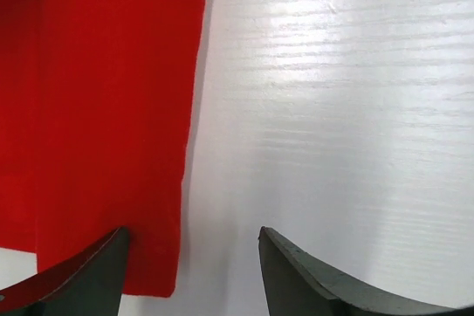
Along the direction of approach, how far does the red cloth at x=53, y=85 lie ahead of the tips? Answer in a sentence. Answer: I'd say 6.1 cm.
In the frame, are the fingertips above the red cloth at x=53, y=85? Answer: No.
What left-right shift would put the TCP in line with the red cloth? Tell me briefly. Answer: Something like 6.6 cm to the left.
